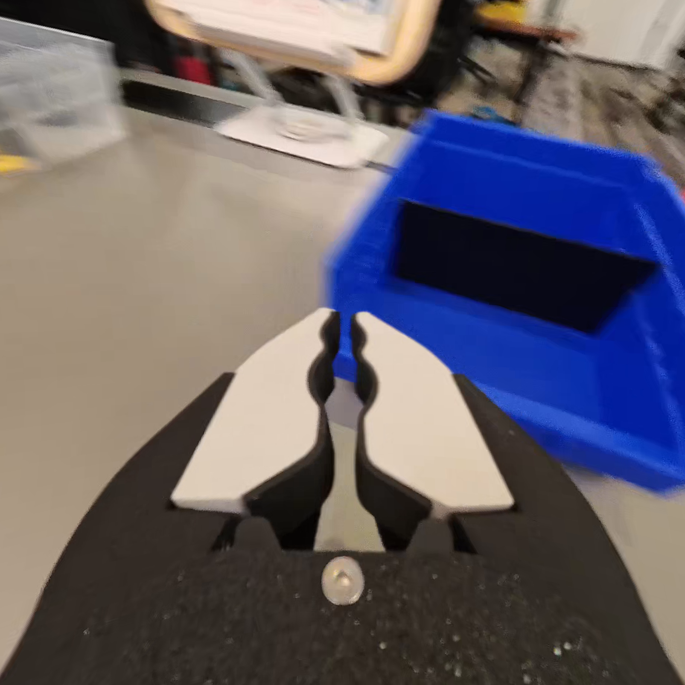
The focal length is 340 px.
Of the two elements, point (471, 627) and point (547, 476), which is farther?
point (547, 476)

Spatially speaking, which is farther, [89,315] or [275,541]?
[89,315]

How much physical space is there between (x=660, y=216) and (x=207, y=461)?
36.7 centimetres

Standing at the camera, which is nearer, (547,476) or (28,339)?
(547,476)

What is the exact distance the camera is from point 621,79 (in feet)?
14.070

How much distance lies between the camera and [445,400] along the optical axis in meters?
0.085

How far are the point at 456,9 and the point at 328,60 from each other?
148.5 cm

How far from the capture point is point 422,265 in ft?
1.026

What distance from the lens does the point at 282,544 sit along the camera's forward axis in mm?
180

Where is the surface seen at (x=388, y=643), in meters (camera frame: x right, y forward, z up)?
(0.006, 0.043, -0.038)

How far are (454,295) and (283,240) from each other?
0.183 meters

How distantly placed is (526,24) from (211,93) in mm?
1767

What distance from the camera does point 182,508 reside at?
6.3cm

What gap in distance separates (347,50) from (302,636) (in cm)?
47.4

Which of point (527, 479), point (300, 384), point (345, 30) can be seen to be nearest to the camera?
point (527, 479)

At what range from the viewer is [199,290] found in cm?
30.3

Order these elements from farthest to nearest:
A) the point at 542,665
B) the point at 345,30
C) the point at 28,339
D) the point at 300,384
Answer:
the point at 345,30 → the point at 28,339 → the point at 300,384 → the point at 542,665

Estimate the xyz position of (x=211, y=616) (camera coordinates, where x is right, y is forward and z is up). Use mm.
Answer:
(-17, 46, -36)

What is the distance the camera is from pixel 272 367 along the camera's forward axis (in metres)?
0.096

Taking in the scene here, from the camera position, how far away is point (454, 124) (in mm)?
342

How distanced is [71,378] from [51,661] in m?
0.241

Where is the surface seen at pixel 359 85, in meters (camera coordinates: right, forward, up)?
(0.086, 1.679, 1.255)

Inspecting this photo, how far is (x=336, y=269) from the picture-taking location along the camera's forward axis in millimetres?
179
